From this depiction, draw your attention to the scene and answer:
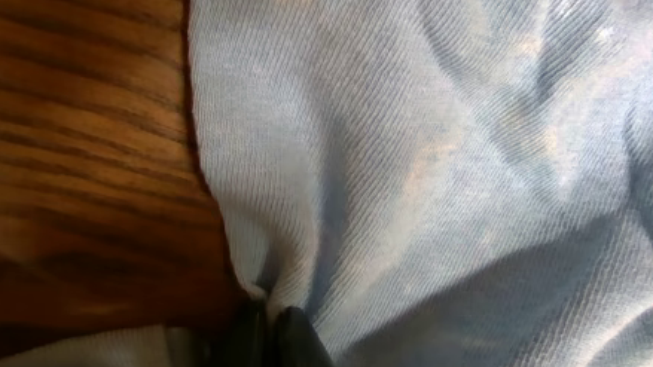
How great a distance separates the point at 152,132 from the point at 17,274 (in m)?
0.036

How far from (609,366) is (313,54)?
0.333 feet

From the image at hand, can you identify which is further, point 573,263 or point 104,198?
point 573,263

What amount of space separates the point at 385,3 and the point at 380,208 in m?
0.036

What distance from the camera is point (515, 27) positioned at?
89 mm

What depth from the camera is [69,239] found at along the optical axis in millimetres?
82

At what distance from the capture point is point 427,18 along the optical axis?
82mm

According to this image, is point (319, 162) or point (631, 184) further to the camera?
point (631, 184)

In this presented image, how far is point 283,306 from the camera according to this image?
0.092m

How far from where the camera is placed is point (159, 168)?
0.081 m

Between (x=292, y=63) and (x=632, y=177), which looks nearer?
(x=292, y=63)

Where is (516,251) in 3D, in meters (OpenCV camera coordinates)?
(0.040, 0.014, 0.109)

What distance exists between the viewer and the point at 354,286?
0.096 m

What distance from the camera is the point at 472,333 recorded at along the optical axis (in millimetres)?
109

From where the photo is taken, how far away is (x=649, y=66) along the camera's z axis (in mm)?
100

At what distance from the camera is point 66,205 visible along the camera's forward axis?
8.0cm

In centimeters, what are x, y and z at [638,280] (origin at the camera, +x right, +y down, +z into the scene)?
(6.6, 2.0, 11.2)

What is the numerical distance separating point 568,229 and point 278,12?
77 millimetres

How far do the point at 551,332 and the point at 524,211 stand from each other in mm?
27

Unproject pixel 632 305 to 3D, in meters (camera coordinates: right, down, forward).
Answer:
(0.066, 0.026, 0.114)
